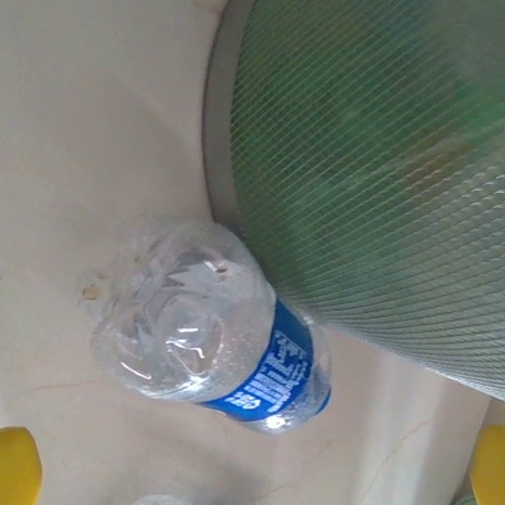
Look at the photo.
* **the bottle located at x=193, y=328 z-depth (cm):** 14.7
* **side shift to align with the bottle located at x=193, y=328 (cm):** left 1.8
